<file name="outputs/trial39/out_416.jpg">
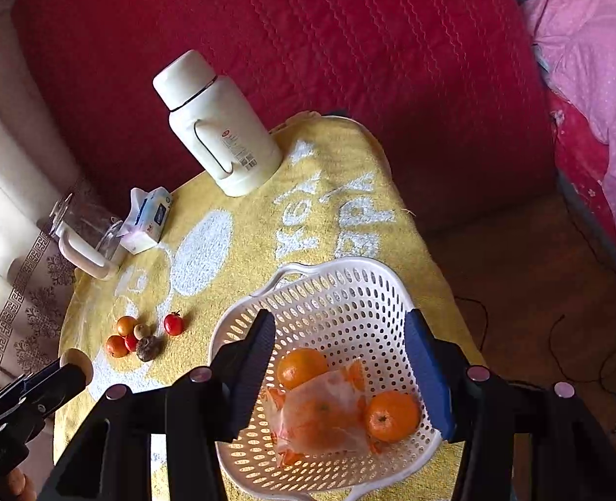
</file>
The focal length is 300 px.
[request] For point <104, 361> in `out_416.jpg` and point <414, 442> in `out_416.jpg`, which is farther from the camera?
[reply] point <104, 361> in `out_416.jpg`
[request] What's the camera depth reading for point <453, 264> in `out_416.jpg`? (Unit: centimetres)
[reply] 98.1 centimetres
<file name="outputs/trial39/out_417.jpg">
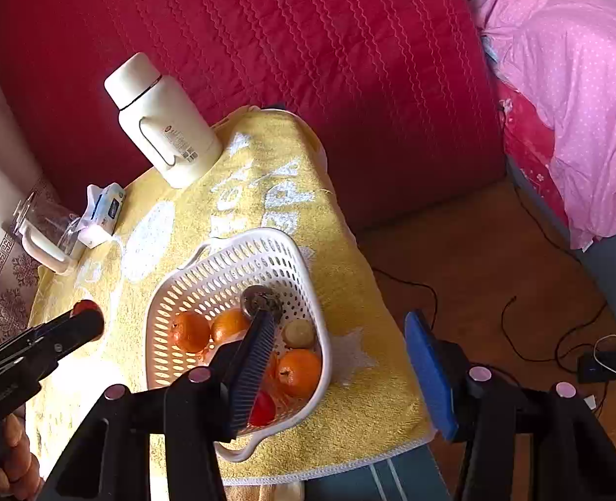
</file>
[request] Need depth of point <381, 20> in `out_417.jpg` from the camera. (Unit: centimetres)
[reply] 71.8 centimetres
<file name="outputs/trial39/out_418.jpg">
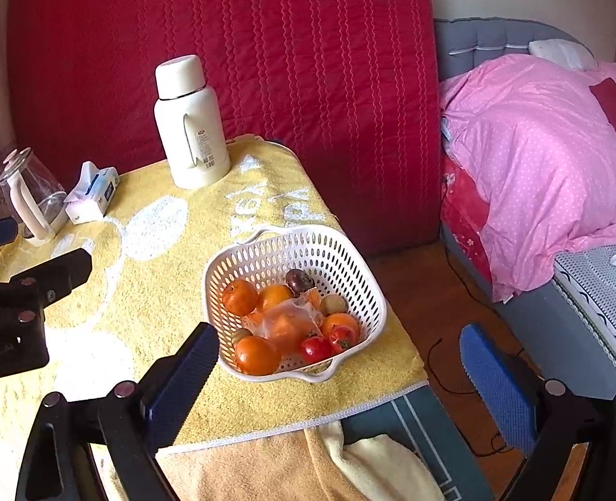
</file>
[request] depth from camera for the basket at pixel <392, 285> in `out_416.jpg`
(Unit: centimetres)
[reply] 20.2 centimetres
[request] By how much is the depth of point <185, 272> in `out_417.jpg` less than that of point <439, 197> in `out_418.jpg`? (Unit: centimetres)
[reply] 99.5 centimetres
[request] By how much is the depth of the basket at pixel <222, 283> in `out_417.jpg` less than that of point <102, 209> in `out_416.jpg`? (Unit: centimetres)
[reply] 29.3 centimetres
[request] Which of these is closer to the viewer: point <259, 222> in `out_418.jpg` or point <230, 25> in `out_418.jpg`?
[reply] point <259, 222> in `out_418.jpg`
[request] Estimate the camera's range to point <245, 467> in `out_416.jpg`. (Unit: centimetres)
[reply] 18.0 centimetres
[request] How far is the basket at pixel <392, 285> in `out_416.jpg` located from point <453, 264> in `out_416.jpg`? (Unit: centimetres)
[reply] 90.4 centimetres
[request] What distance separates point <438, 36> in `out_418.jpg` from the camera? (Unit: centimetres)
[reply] 106.3 centimetres
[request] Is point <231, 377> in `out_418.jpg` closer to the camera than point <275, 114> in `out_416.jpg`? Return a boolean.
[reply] true
